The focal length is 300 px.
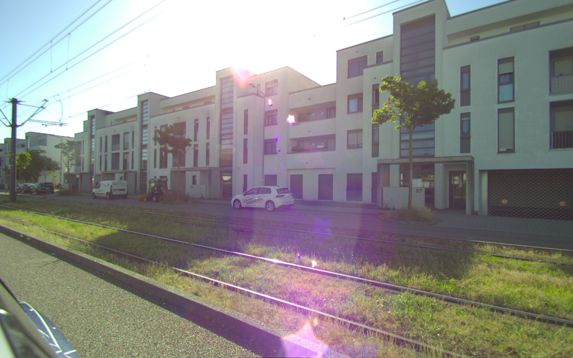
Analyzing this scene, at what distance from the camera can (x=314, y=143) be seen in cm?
2813

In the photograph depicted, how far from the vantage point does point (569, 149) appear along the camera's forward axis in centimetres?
1515

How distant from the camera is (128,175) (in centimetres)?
3669

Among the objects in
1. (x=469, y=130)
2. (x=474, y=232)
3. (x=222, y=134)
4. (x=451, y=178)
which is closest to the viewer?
(x=474, y=232)

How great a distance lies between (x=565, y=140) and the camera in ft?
50.3

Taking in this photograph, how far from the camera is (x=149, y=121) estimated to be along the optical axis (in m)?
38.8

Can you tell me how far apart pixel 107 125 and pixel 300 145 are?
36222mm

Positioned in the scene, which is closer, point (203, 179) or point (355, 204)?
point (355, 204)

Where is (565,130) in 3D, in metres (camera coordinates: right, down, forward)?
(14.62, -2.36, 15.33)

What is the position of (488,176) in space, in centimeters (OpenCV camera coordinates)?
(1324, -11, 1909)

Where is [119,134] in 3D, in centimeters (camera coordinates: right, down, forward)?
(-2376, -626, 4358)

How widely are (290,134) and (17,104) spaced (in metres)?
20.9

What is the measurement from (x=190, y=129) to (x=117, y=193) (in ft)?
33.0

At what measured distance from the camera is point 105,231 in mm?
8798

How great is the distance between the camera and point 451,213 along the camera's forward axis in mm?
14788

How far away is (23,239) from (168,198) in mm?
16867

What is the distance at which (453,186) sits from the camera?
19.4m

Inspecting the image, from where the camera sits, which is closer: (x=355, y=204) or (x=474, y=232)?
(x=474, y=232)

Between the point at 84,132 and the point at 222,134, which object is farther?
the point at 84,132

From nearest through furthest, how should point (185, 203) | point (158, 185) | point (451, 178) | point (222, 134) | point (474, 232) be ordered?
point (474, 232) → point (451, 178) → point (185, 203) → point (158, 185) → point (222, 134)

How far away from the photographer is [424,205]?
1315cm

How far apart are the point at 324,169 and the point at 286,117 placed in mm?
6241

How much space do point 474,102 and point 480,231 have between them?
1095 cm
